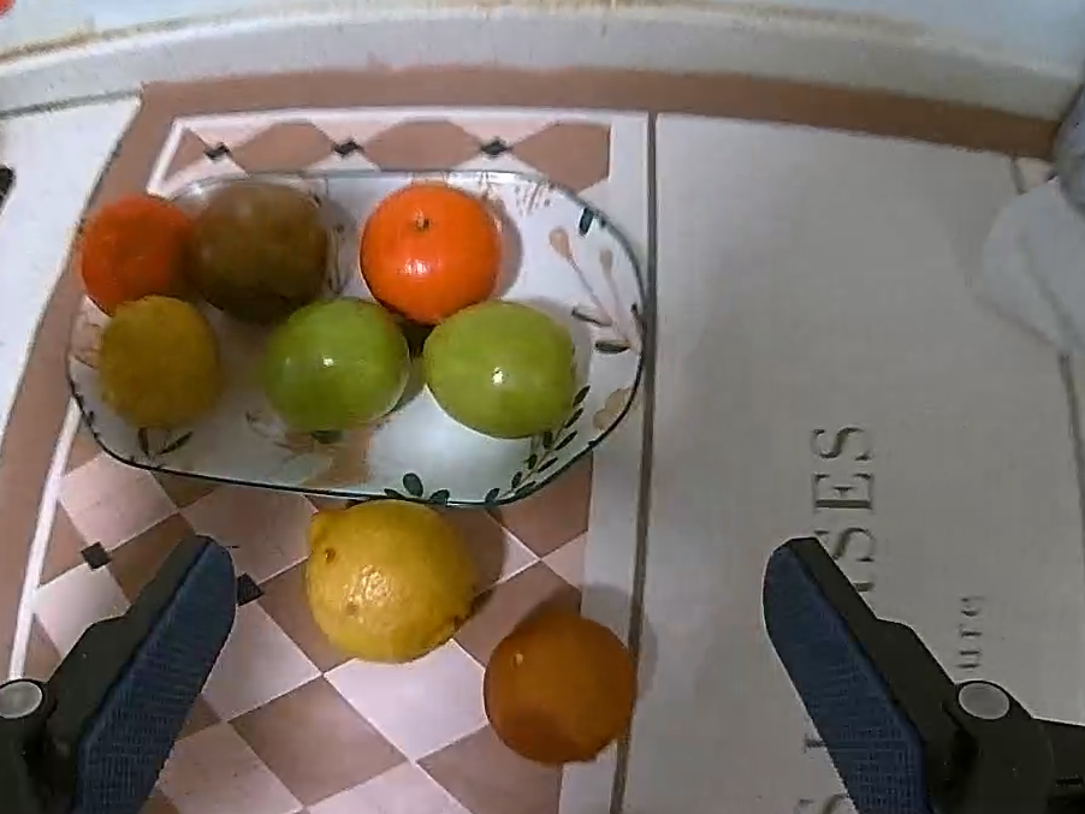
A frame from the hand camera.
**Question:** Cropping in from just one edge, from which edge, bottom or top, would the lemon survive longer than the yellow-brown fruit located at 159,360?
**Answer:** Top

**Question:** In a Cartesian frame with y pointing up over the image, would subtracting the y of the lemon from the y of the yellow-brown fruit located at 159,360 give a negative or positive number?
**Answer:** Positive

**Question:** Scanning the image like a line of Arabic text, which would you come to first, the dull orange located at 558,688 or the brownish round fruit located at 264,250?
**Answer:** The dull orange

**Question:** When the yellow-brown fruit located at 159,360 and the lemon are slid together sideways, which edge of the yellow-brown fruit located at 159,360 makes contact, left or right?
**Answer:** Right

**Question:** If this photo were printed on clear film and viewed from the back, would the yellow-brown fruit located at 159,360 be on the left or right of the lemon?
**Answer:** Right

